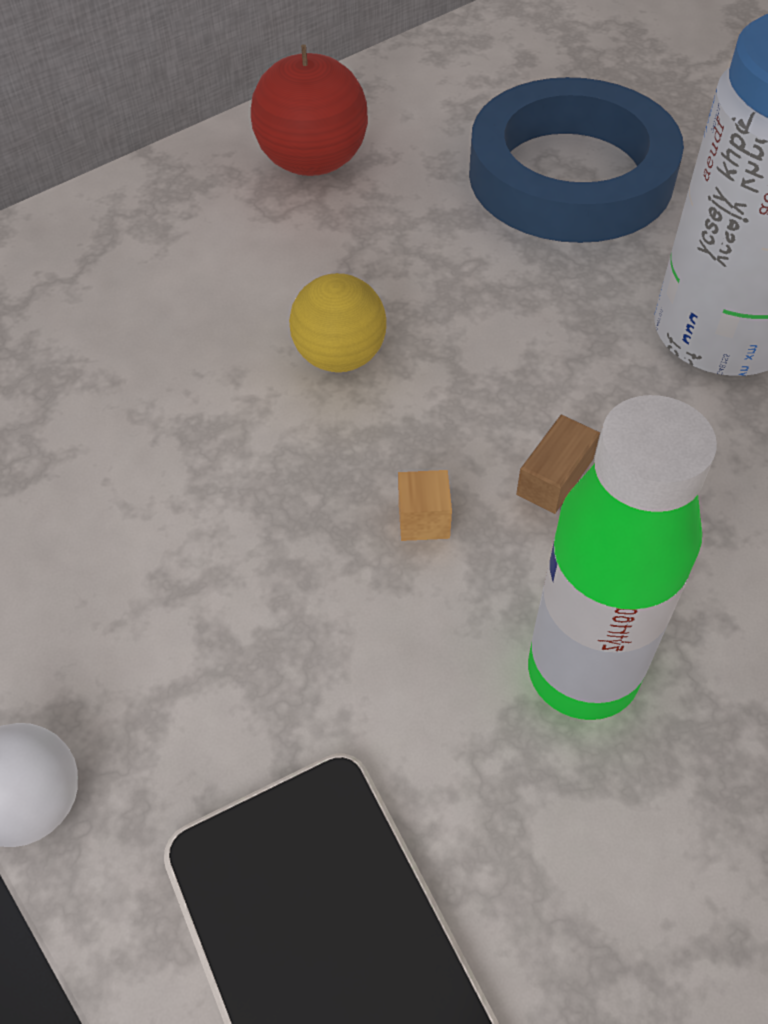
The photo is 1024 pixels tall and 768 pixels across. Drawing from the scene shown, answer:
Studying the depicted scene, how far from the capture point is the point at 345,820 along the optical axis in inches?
13.33

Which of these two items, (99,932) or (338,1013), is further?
(99,932)

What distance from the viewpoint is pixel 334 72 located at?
0.51 meters

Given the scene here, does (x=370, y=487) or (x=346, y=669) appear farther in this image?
(x=370, y=487)

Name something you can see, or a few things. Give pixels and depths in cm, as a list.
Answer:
- block (557, 463): 41.0 cm
- bottle (621, 557): 28.5 cm

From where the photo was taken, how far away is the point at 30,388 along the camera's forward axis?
1.526 feet

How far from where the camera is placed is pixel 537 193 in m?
0.50

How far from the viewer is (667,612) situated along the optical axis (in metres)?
0.31

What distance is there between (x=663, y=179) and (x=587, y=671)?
289 millimetres

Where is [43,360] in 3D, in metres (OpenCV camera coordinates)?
(-0.161, -0.071, 0.475)

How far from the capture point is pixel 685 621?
1.278 ft

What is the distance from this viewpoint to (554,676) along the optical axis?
352 mm

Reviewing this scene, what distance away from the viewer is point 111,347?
47.9 cm

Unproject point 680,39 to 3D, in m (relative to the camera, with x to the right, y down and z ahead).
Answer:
(0.184, -0.293, 0.626)

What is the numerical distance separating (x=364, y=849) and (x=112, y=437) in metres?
0.22

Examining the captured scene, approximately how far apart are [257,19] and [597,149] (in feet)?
1.66

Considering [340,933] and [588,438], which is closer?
[340,933]

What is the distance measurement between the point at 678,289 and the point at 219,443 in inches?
8.36
